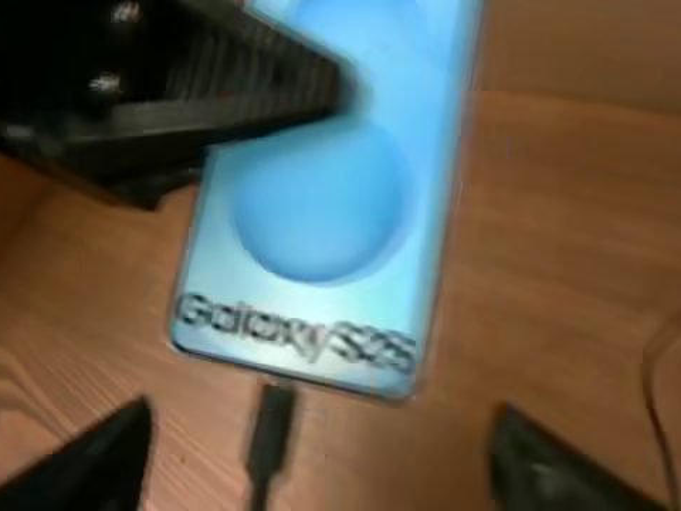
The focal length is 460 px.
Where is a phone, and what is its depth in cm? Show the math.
Location: (301, 304)
Edge pixels: (211, 160), (448, 202)
Size in the image = √((448 − 211)² + (202 − 160)²) = 241 px
Real size ≈ 6.8 cm
Distance = focal length × real size ÷ size in the image = 460 × 6.8 ÷ 241 = 13.0 cm
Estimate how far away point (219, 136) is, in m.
0.128
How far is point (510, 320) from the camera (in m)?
0.432
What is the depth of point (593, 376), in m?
0.388
